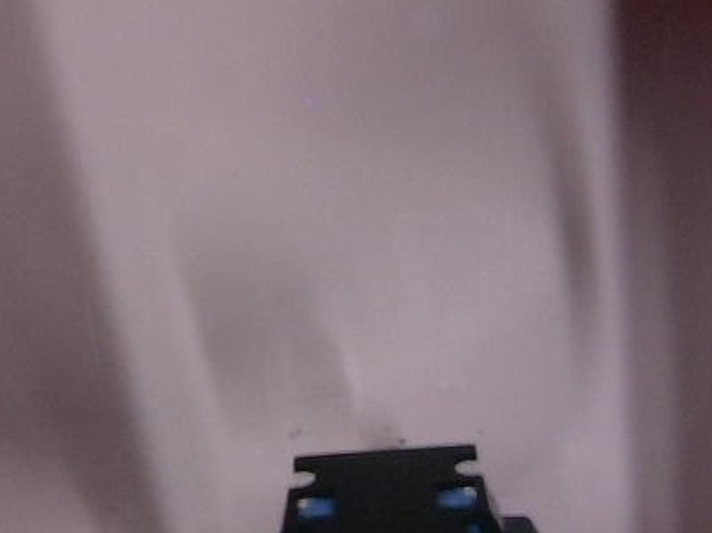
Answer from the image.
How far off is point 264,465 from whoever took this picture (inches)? I'd say 7.5 in.
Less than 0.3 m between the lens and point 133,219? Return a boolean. true
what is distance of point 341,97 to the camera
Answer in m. I'd say 0.168 m.
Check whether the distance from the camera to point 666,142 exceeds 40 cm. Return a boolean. false
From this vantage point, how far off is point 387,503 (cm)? Looks like 13.8 cm.
